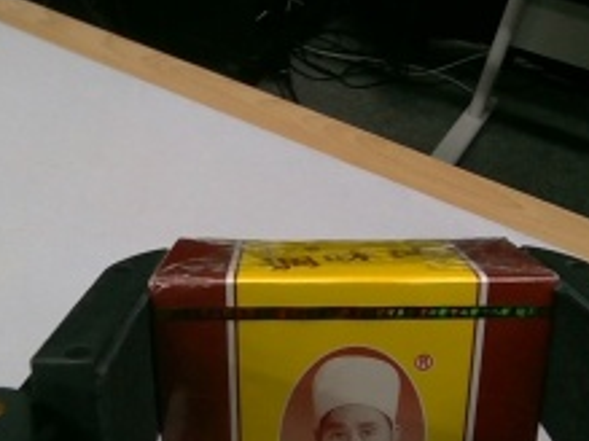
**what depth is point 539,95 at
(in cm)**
193.2 centimetres

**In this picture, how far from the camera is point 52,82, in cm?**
45.4 centimetres

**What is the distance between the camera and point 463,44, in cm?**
189.9 centimetres

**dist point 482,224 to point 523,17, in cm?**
139.1 centimetres

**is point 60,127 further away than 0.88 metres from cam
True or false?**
false

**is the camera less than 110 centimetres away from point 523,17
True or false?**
false

